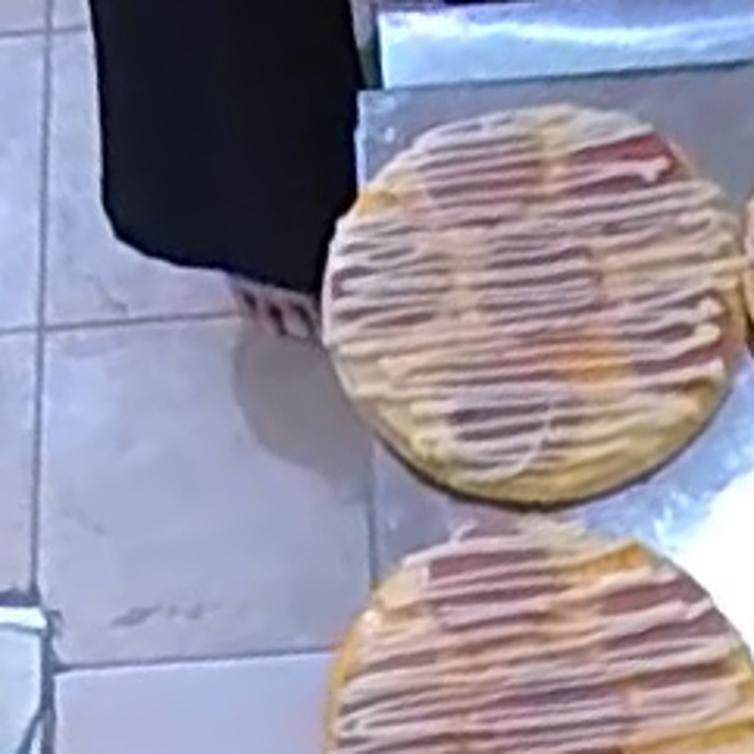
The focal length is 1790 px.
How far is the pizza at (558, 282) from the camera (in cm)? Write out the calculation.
Opposite edges: (320, 305), (743, 305)
True size ≈ 15.6 cm
Apparent size = 743 − 320 = 423 px
Distance = focal length × true size ÷ apparent size = 1790 × 15.6 ÷ 423 = 66.0 cm
